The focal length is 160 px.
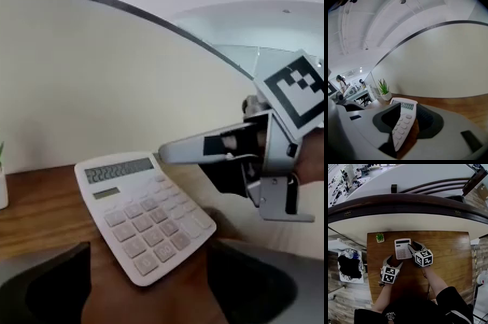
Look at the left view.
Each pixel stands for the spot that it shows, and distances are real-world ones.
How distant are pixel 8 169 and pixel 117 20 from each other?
11.05 inches

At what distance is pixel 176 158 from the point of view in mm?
177

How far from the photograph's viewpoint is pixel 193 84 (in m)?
0.356

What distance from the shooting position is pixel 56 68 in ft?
0.590

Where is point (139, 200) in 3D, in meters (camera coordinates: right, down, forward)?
(-0.025, 0.043, 0.177)

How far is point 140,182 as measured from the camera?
7.84 inches

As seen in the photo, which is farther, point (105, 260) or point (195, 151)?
point (195, 151)

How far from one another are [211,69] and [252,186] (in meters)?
0.337

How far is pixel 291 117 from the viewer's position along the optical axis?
4.42 inches

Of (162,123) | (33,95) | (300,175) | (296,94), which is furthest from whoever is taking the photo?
(162,123)

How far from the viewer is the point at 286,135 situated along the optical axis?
118 millimetres

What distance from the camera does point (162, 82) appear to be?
0.993 ft

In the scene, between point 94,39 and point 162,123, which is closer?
point 94,39

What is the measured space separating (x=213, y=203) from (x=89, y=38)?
1.003 feet

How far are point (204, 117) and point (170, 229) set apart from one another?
35.6 cm

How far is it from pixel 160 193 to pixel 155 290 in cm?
10.7

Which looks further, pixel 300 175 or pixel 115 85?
pixel 115 85

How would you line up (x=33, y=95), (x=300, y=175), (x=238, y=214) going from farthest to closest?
(x=238, y=214)
(x=33, y=95)
(x=300, y=175)

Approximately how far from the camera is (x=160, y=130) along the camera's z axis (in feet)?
1.169

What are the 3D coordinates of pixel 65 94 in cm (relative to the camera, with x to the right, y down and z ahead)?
(-13.9, -9.9, 20.3)

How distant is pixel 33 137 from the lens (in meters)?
0.198

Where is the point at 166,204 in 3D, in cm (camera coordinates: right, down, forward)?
(0.5, 4.9, 18.6)

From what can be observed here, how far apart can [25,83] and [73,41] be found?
0.285 feet
